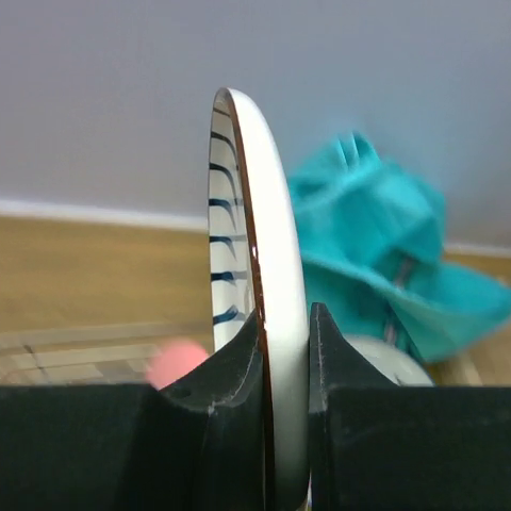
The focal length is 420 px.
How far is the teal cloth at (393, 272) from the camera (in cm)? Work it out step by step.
True size ≈ 27.6 cm
Edge pixels: (305, 161), (455, 351)
Size in pixels = √((455 - 305)² + (351 - 161)²) = 242 px
Distance from the camera = focal length × true size / size in pixels = 420 × 27.6 / 242 = 47.9 cm
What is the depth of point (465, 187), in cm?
58.0
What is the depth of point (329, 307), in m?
0.49
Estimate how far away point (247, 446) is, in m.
0.08
